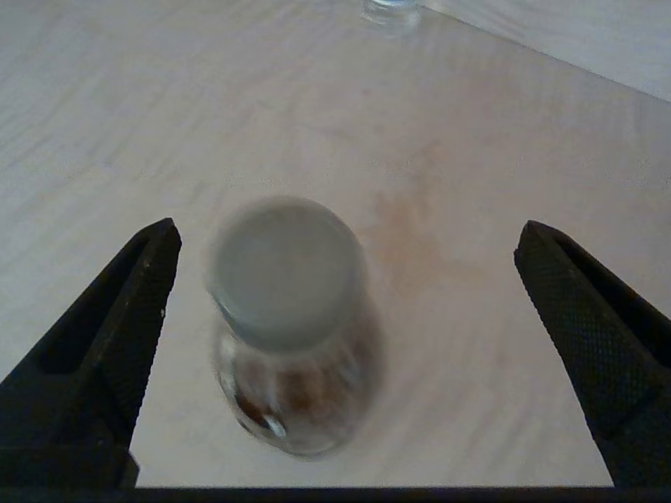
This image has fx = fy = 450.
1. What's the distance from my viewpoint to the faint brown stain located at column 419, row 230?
13.7in.
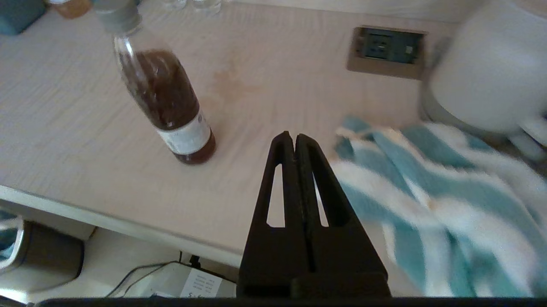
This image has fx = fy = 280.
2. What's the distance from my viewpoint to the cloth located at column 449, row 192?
11.6in.
